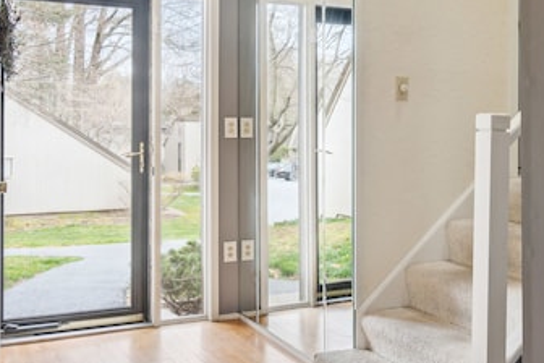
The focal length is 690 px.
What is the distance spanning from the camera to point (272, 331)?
3.96 meters

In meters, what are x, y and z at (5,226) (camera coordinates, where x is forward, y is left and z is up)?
(4.10, 1.51, -0.24)

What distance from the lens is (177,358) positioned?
366 cm

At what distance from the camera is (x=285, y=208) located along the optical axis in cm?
381

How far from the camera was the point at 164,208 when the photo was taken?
4316 millimetres

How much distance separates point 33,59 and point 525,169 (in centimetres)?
316

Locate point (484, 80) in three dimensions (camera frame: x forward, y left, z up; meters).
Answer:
(3.40, -1.09, 0.52)

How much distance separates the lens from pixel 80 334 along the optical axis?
414 centimetres

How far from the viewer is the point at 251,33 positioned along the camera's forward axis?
4170 mm

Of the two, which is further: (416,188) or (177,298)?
(177,298)

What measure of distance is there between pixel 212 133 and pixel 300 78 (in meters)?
0.91

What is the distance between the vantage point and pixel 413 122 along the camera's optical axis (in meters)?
3.21

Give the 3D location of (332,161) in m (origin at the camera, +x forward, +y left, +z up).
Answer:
(3.32, -0.30, 0.10)

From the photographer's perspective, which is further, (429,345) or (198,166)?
(198,166)

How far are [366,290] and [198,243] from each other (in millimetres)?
1534

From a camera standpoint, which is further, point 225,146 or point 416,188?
point 225,146

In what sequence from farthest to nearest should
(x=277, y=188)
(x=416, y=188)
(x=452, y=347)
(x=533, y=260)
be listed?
(x=277, y=188)
(x=416, y=188)
(x=452, y=347)
(x=533, y=260)

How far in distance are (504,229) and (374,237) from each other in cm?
99

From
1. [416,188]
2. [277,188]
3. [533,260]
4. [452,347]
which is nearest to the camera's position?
[533,260]

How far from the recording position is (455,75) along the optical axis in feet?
10.9

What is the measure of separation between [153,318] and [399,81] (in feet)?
7.06

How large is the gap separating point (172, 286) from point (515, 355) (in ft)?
8.12

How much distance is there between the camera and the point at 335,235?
3.30 m
